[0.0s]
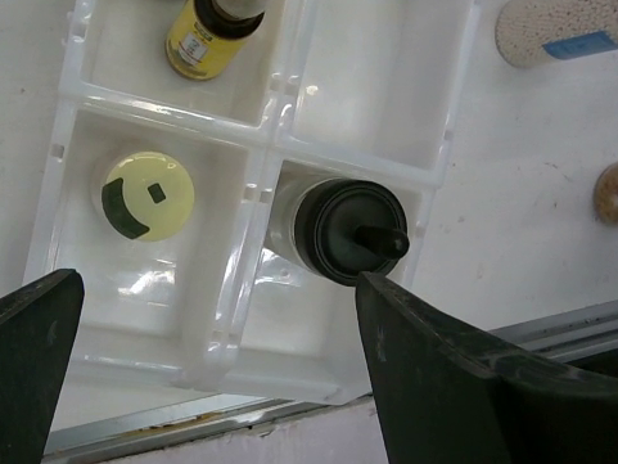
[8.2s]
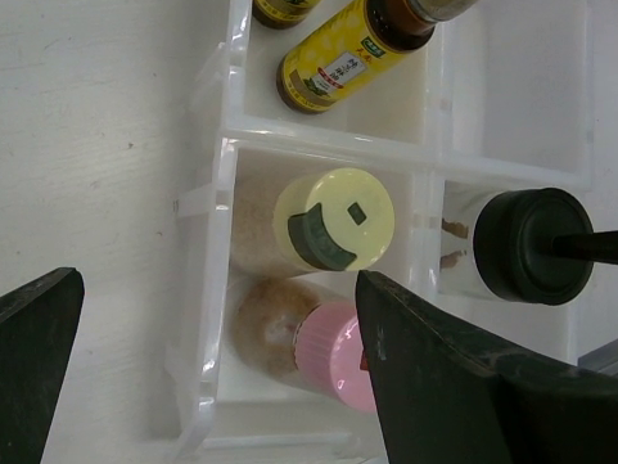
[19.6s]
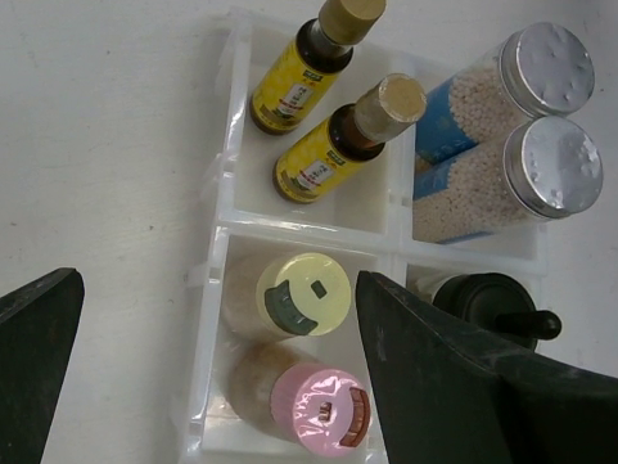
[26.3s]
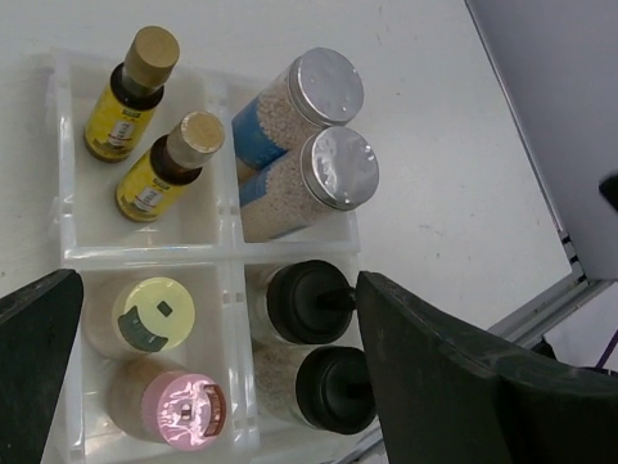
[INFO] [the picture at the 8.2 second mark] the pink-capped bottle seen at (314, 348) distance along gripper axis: 2.0 centimeters
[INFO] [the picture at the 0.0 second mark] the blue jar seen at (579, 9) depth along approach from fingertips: 25.1 centimeters
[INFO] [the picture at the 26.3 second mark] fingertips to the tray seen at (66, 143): 22.9 centimeters
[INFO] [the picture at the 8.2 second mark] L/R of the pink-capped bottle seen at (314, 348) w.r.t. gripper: right
